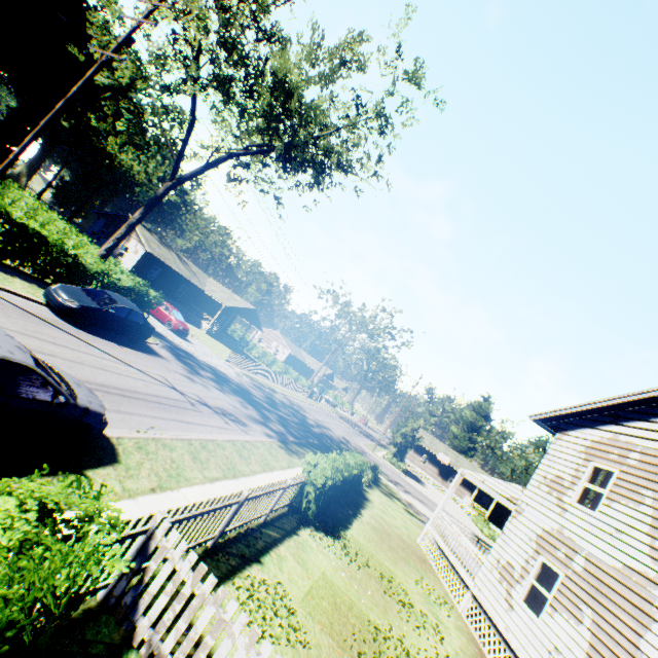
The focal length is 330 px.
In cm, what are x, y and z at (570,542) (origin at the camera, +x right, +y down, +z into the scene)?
(736, 651, 1005)

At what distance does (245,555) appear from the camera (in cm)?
707

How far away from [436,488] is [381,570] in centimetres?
4625

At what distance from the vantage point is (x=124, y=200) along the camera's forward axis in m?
78.2

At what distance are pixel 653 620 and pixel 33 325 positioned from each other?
61.3 ft

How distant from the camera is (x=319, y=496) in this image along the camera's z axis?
10523mm

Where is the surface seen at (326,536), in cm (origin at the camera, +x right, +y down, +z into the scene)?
(-8, 672, 1066)

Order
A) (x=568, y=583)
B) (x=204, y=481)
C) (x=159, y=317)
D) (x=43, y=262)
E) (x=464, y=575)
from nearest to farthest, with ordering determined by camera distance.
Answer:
(x=204, y=481) → (x=568, y=583) → (x=464, y=575) → (x=43, y=262) → (x=159, y=317)

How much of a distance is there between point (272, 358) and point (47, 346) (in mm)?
47521

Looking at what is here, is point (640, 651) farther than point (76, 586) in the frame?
Yes

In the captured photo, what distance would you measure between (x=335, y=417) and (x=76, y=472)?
1921 inches

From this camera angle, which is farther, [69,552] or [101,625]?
[101,625]

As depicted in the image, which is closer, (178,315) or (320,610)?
(320,610)

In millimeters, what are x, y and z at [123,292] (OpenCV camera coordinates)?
(-12254, -2181, 19656)

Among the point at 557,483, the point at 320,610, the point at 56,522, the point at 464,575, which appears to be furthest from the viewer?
the point at 464,575

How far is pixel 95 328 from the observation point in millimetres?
15016

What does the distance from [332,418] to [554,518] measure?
3840cm

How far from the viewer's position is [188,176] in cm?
2067

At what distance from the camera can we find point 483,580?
11984 millimetres

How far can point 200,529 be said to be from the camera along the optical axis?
6.07 m

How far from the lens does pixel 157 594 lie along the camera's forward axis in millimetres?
5012

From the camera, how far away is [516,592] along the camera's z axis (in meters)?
10.6

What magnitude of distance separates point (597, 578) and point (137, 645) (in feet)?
36.1
